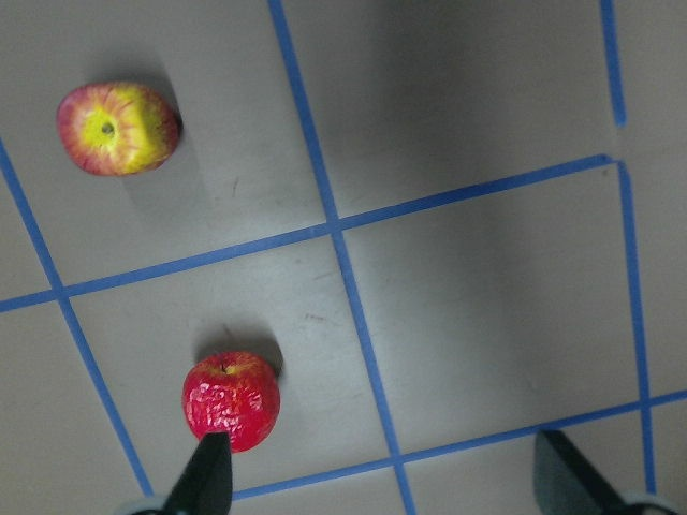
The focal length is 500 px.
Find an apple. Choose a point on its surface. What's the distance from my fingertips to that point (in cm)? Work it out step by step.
Where the fingertips would meet: at (384, 437), depth ≈ 16.0 cm
Apple: at (118, 128), depth ≈ 32.2 cm
Forward = object depth − fingertip depth = 32.2 − 16.0 = 16.2 cm
Right of the fingertips ≈ -16.1 cm
Down from the fingertips ≈ -14.2 cm
Total distance = √(forward² + right² + down²) = √(16.2² + (-16.1)² + (-14.2)²) = 26.9 cm
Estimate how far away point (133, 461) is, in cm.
47.0
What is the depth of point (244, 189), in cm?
40.1
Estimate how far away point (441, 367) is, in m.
0.450
